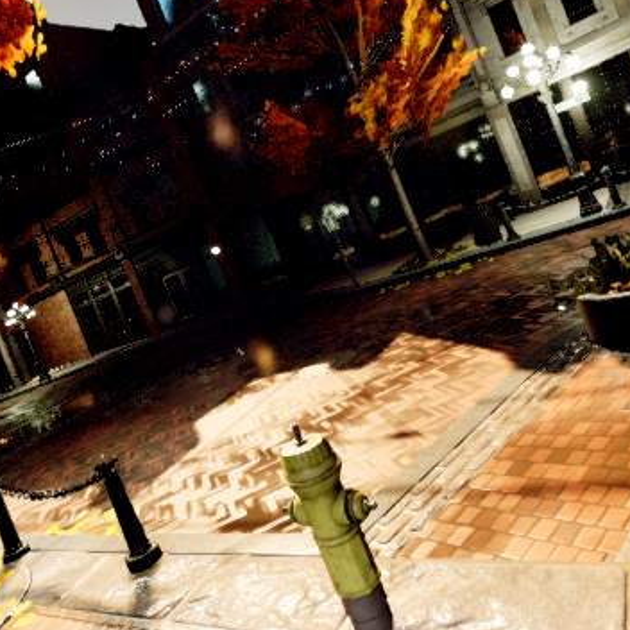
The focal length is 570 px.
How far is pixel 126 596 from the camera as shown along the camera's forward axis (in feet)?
13.3

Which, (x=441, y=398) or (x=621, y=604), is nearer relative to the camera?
(x=621, y=604)

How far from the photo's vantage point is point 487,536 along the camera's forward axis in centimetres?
340

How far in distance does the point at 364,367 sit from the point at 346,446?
248 cm

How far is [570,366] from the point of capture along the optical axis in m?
5.18

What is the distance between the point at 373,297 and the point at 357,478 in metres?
8.71

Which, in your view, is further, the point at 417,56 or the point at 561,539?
the point at 417,56

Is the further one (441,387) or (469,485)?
(441,387)

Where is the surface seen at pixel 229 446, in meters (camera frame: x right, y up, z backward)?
(-1.05, -1.52, -6.86)

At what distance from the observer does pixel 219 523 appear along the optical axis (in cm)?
499

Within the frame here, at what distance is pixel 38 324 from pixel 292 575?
93.5 ft

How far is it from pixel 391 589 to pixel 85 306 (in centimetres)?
2579

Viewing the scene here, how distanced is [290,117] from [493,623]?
12066mm

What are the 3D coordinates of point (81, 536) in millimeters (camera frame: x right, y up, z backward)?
(-2230, -2062, -5391)

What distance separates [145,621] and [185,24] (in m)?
20.2

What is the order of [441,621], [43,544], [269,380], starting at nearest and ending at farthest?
[441,621]
[43,544]
[269,380]

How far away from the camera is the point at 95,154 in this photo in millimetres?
22969

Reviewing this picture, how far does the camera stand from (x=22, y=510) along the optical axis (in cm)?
741

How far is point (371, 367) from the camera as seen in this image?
7893 millimetres

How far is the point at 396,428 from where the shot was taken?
5609mm

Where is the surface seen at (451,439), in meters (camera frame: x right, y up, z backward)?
(1.00, -0.91, -4.60)

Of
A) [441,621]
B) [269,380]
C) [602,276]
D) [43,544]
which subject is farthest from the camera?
[269,380]

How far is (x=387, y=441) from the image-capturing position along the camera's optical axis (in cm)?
541
